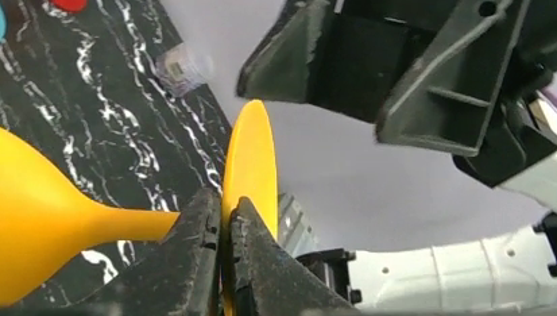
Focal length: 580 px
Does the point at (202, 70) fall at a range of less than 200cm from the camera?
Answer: Yep.
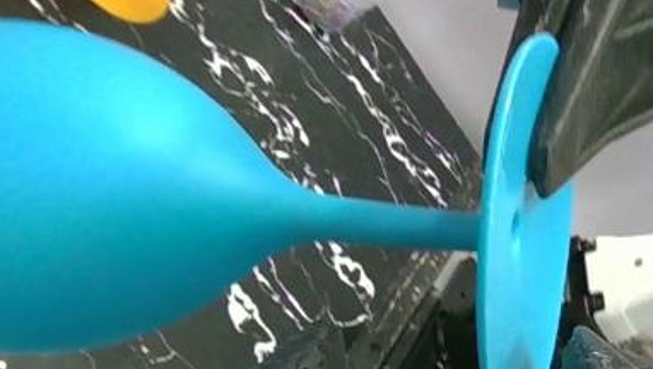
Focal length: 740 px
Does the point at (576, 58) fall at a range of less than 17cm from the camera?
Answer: Yep.
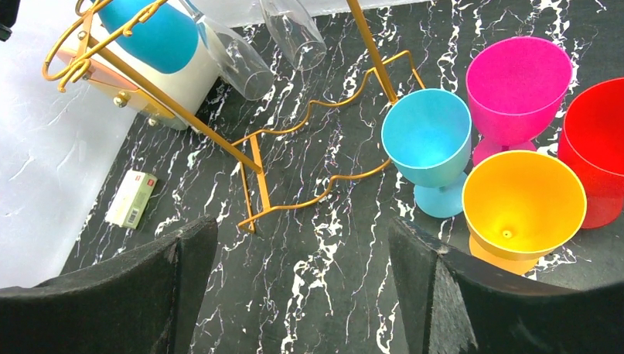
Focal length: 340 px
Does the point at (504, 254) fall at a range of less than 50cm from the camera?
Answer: Yep.
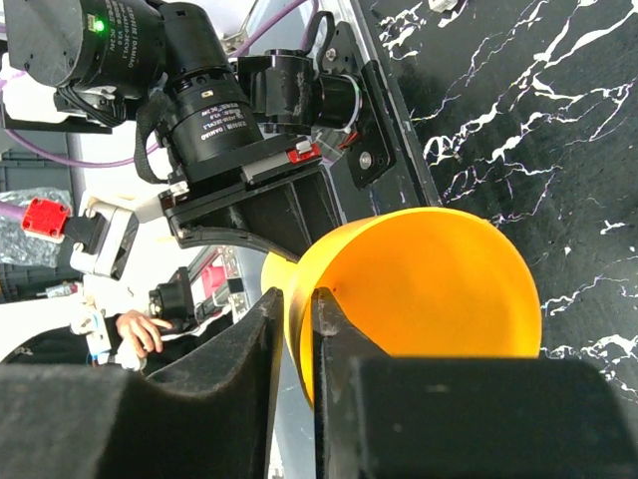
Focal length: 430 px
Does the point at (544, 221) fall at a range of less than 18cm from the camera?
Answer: Nope.
